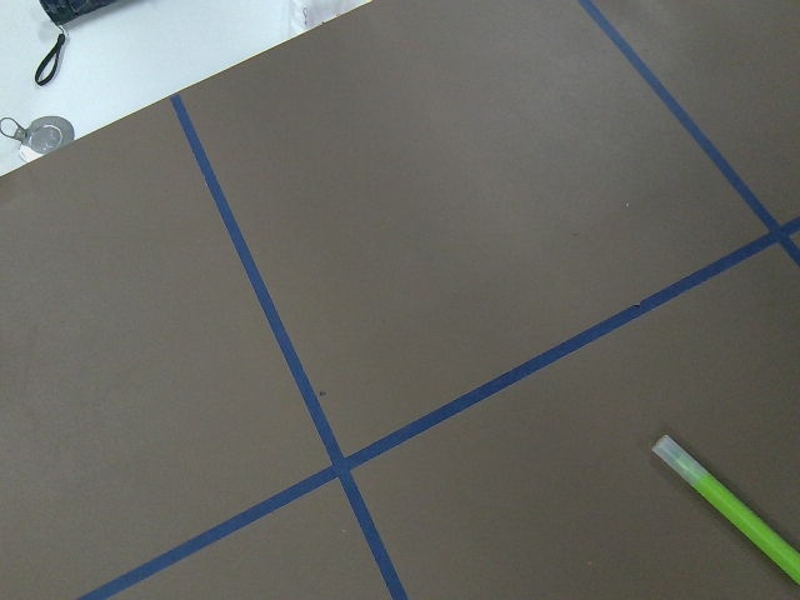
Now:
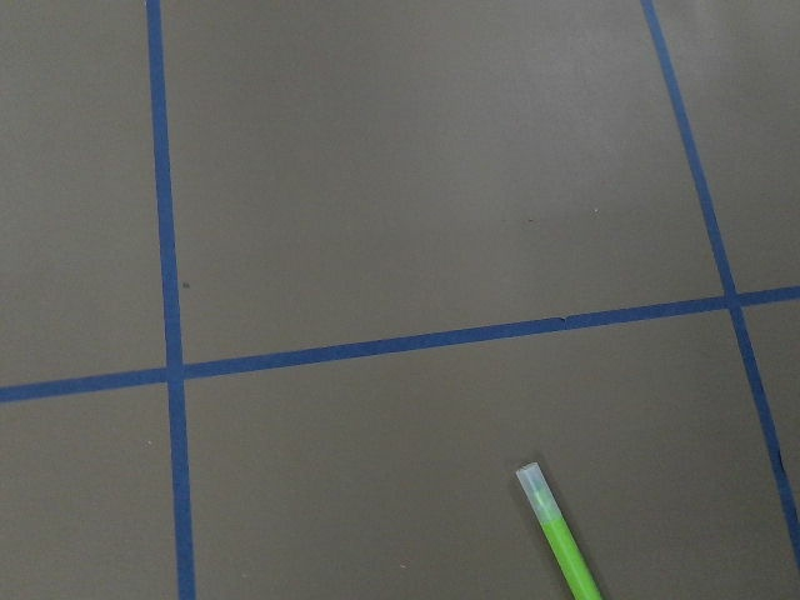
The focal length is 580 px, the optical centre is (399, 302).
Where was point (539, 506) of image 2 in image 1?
[684, 471]
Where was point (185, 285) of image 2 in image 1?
[322, 394]
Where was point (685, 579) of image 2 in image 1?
out of view
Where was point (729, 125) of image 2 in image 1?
[711, 88]
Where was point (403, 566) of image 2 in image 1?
[589, 563]
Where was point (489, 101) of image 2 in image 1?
[502, 152]
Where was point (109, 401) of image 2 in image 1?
[299, 509]
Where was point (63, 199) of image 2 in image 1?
[204, 362]
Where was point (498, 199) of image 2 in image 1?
[542, 228]
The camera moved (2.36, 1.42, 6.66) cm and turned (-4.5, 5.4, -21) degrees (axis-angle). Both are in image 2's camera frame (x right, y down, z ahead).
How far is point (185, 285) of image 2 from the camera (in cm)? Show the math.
Same point in image 1: (322, 394)
Lens distortion: small
With the camera's turn undone = (322, 394) rotated by (4.5, -5.4, 21) degrees = (247, 306)
Disparity in x = 247 − 185 = 62 px
Pixels from centre = 247 − 399 = -152 px
Depth = (focal length × move right − pixels from centre × move ahead) ÷ disparity = (580 × 2.36 − (-152) × 6.66) ÷ 62 = (1368.8 − (-1012.32)) ÷ 62 = 2381.12 ÷ 62 = 38.4 cm
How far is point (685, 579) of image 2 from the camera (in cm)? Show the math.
Same point in image 1: out of view, so can't triangulate
Depth ≈ 38.0 cm
